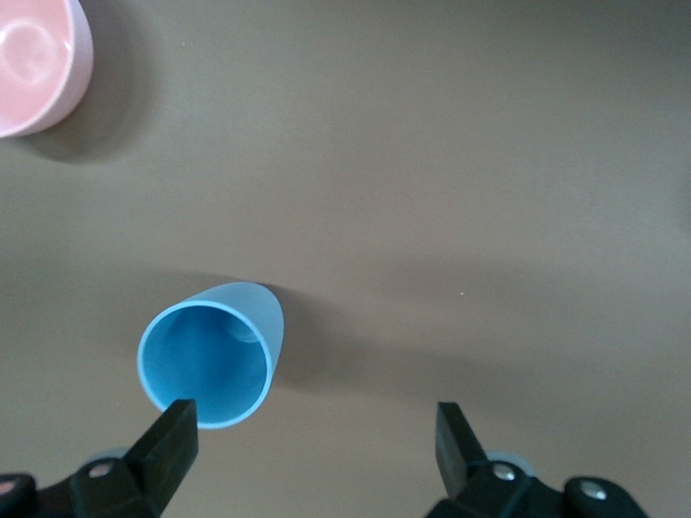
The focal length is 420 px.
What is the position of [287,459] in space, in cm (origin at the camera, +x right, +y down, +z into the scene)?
(-5.3, 17.6, 36.7)

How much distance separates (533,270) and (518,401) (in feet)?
0.376

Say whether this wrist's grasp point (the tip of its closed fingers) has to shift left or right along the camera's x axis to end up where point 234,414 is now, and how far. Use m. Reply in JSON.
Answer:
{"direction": "left", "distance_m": 0.058}

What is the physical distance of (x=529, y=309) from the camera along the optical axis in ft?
1.115

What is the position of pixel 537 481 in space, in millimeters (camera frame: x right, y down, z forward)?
(49, 58, 108)

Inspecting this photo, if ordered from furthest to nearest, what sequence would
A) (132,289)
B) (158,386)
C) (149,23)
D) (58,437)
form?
(58,437) > (132,289) > (149,23) > (158,386)

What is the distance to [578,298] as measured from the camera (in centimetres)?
33.8

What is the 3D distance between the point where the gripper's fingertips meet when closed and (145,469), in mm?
68

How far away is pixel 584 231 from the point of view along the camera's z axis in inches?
12.93

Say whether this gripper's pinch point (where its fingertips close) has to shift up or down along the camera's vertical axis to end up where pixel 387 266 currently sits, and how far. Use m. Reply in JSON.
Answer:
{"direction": "up", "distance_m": 0.055}

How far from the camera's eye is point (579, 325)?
341 millimetres

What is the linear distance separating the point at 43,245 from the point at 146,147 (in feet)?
0.394

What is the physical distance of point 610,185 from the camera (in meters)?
0.322

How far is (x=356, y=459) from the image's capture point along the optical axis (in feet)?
1.201

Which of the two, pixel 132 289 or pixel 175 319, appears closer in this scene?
pixel 175 319

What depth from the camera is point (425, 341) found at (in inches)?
13.64

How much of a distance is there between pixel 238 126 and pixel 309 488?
12.41 inches

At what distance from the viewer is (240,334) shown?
347 mm

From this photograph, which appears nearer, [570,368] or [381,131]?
[381,131]

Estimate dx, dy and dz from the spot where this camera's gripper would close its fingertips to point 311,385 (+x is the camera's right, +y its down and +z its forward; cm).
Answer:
(-2.0, 4.7, 19.1)

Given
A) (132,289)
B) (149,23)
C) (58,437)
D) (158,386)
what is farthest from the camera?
(58,437)

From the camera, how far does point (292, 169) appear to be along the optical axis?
325 mm

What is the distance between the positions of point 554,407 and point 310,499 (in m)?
0.229

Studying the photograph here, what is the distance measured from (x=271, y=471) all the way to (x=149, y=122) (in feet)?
1.018

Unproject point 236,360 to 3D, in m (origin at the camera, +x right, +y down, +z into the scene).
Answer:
(-0.086, 0.078, 0.323)

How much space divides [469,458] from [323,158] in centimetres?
25.3

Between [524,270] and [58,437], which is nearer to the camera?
[524,270]
